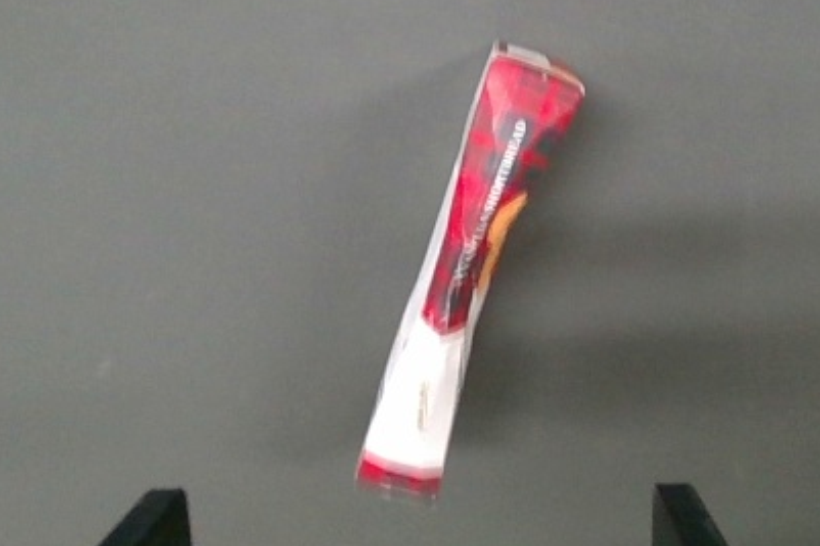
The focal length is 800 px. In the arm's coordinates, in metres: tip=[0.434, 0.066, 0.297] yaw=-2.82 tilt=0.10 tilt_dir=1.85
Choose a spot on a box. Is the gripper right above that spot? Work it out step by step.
Box: at (473, 260)
Spot straight below the gripper: (446, 233)
Error right in the image ≈ 0.012 m
Error up in the image ≈ -0.011 m
Image right, in the arm's axes = (cos(yaw), sin(yaw)) = (cos(-2.82), sin(-2.82)) = (-0.949, -0.316)
Image up, in the arm's axes = (-sin(yaw), cos(yaw)) = (0.316, -0.949)
Move = error right · image right + error up · image up = 0.012 · (-0.949, -0.316) + (-0.011) · (0.316, -0.949) = (-0.015, 0.007) m
Target = tip + move = (0.434, 0.066) + (-0.015, 0.007) = (0.419, 0.073) m
Distance to move = √((-0.015)² + 0.007²) = 0.017 m
Lined up (within 0.02 m)? 0.017 < 0.02, so yes
